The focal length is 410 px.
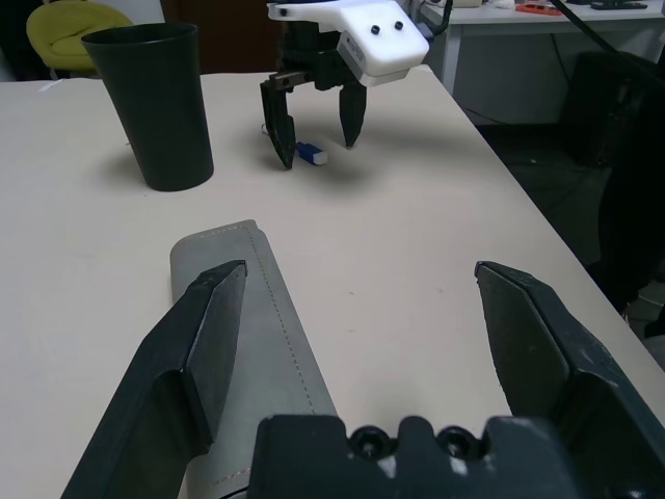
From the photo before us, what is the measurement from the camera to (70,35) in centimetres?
157.1

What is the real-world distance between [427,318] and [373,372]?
0.046 metres

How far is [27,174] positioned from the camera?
1.233 ft

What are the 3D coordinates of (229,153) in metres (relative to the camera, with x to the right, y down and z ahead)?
(-0.103, -0.091, 0.401)

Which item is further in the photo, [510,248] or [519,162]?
[519,162]

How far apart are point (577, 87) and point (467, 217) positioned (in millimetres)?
2645

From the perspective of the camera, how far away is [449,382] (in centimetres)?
18.7

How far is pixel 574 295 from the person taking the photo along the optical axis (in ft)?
0.744

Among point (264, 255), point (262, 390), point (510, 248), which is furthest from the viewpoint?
point (510, 248)

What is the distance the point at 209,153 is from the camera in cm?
35.4

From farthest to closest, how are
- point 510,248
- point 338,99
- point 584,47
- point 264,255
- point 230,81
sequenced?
1. point 584,47
2. point 230,81
3. point 338,99
4. point 510,248
5. point 264,255

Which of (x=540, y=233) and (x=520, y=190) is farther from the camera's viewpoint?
(x=520, y=190)

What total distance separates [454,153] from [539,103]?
2.576m

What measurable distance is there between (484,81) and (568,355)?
107.24 inches

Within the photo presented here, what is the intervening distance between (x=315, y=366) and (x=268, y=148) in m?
0.284

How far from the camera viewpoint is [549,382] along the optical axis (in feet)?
0.269

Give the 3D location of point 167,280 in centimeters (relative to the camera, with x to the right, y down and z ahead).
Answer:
(-10.3, 2.1, 25.1)

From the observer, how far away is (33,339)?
21.5cm

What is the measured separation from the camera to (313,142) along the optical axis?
1.355 ft

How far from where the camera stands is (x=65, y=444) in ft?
0.553

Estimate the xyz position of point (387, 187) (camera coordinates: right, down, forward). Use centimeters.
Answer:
(4.4, -4.8, 33.5)

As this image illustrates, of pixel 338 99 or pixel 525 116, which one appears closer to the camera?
pixel 338 99

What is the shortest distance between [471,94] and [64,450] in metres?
2.716
